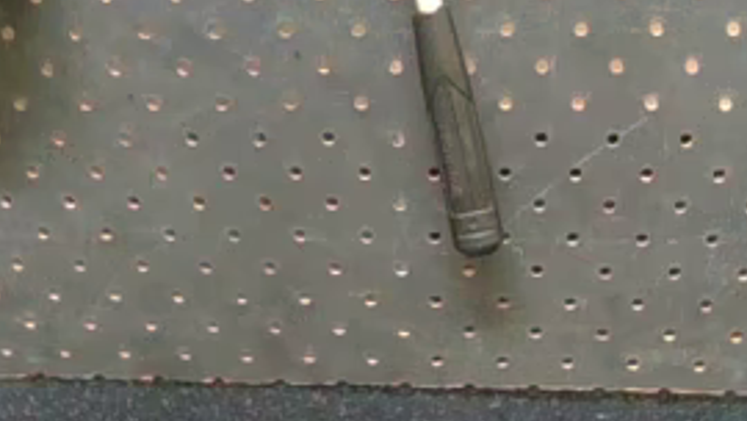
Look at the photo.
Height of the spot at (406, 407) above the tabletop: 0.0 cm
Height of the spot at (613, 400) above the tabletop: 0.0 cm
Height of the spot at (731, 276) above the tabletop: 5.4 cm
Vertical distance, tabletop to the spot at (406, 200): 8.3 cm
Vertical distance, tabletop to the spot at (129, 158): 9.9 cm
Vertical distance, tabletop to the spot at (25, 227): 7.0 cm
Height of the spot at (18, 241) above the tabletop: 6.4 cm
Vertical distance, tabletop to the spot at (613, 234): 7.0 cm
